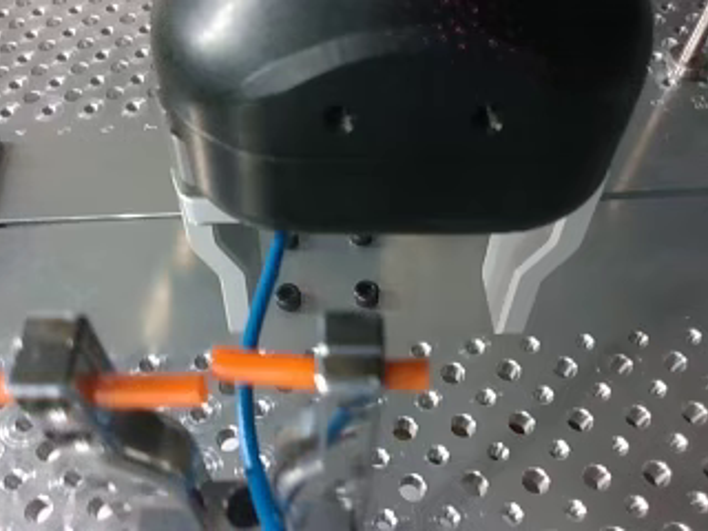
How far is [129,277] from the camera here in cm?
26.4

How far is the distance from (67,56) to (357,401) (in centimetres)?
34.2

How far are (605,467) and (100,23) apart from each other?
0.324m

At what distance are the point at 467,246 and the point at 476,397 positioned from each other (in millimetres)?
66

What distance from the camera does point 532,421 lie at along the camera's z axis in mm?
233

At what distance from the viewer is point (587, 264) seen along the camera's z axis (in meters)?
0.273

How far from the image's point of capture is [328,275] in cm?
26.7

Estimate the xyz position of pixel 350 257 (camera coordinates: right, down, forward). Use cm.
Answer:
(-0.1, -0.3, 27.2)

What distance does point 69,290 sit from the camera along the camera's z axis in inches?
10.23

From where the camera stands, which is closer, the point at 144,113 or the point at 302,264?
the point at 302,264

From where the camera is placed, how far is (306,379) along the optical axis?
62 millimetres

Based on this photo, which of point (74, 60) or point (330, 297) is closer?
point (330, 297)

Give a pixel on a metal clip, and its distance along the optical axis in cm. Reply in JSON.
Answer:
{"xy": [352, 357], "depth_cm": 5.7}

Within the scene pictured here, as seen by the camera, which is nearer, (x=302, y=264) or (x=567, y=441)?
(x=567, y=441)

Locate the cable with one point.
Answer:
[257,321]

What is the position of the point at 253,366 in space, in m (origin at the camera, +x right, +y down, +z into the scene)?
(-0.009, 0.009, 0.061)

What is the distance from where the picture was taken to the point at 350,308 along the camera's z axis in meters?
0.258

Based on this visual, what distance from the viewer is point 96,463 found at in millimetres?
69
